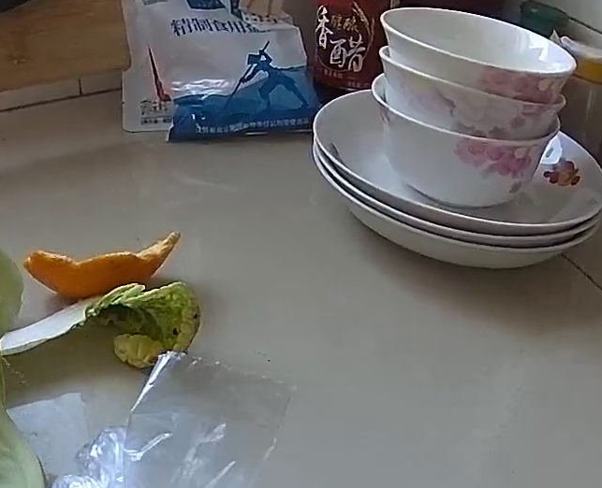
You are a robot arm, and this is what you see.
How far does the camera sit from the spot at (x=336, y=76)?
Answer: It's about 0.55 m away.
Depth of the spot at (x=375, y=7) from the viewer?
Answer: I'd say 0.52 m.
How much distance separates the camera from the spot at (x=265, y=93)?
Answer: Approximately 0.49 m.
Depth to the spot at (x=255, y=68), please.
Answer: 0.49 m from the camera.
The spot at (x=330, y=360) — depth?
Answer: It's 0.31 m away.
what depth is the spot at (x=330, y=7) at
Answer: That's 0.53 m.
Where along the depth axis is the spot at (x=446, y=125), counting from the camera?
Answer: It's roughly 0.36 m from the lens.
